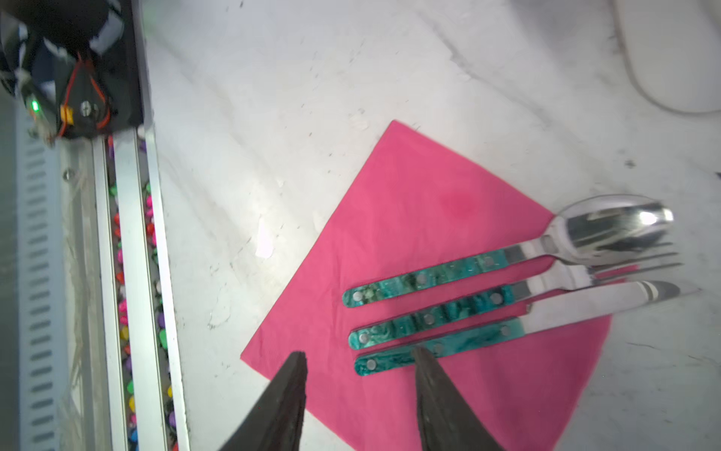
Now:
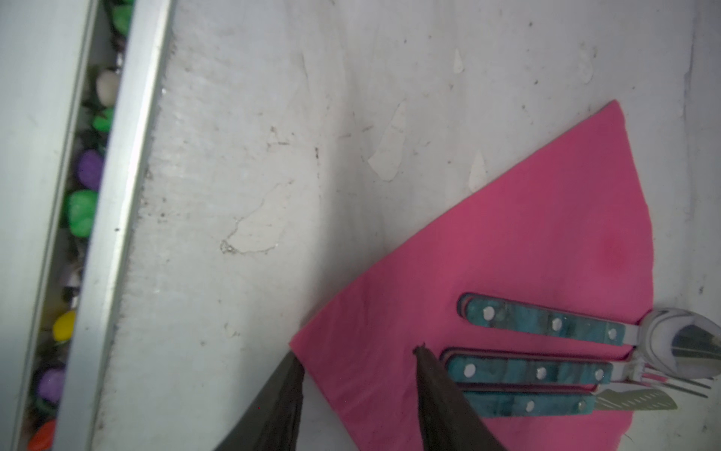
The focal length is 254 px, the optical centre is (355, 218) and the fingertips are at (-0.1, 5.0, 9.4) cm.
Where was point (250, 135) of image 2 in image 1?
[203, 274]
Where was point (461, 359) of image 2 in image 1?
[354, 333]
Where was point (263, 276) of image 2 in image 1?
[229, 332]
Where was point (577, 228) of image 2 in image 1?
[410, 206]
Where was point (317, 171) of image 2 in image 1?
[234, 273]
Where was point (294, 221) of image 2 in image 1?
[233, 300]
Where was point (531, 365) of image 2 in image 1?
[417, 316]
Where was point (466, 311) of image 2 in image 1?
[344, 301]
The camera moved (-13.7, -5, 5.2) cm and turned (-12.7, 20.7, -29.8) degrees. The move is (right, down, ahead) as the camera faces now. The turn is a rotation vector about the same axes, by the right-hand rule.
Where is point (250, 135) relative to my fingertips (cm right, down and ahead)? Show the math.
In image 1: (203, 274)
Lens distortion: small
With the camera's turn undone = (203, 274) rotated by (12.7, -20.7, 29.8) degrees = (39, 83)
Disparity in x = 39 - 250 = -211 px
Pixels from centre = 39 - 355 = -316 px
Depth = (focal length * move right - pixels from centre * move ahead) / disparity = (254 * (-13.7) - (-316) * 5.2) / (-211) = (-3479.8 - (-1643.2)) / (-211) = -1836.6 / (-211) = 8.7 cm
Right of the camera = (x - centre x) * depth / focal length = (250 - 355) * 8.7 / 254 = -3.6 cm
Down from the camera = (y - centre y) * depth / focal length = (135 - 218) * 8.7 / 254 = -2.8 cm
Offset = (right, down, depth) - fingertips = (-3.6, -2.8, 8.7) - (-0.1, 5.0, 9.4) = (-3.5, -7.8, -0.7) cm
Between the fingers? no
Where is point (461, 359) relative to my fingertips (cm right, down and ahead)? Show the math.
In image 1: (354, 333)
Lens distortion: small
With the camera's turn undone = (354, 333) rotated by (12.7, -20.7, 29.8) degrees = (218, 241)
Disparity in x = 218 - 461 = -243 px
Pixels from centre = 218 - 355 = -137 px
Depth = (focal length * move right - pixels from centre * move ahead) / disparity = (254 * (-13.7) - (-137) * 5.2) / (-243) = (-3479.8 - (-712.4)) / (-243) = -2767.4 / (-243) = 11.4 cm
Right of the camera ~ 4.8 cm
Down from the camera ~ 6.0 cm
Offset = (right, down, depth) - fingertips = (4.8, 6.0, 11.4) - (-0.1, 5.0, 9.4) = (4.9, 1.0, 2.0) cm
Between the fingers? maybe
